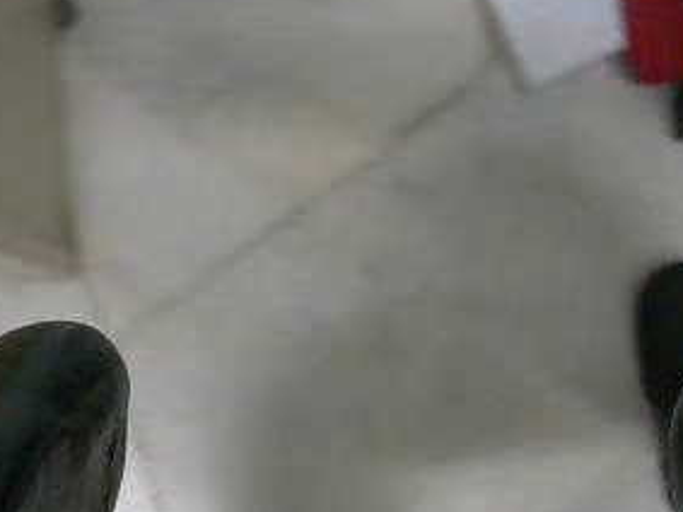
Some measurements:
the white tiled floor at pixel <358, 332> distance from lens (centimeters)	68.4
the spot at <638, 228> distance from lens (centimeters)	70.8
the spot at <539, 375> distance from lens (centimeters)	69.8
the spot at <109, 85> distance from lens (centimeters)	66.7
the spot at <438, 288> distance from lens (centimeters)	69.2
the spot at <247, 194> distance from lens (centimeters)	67.7
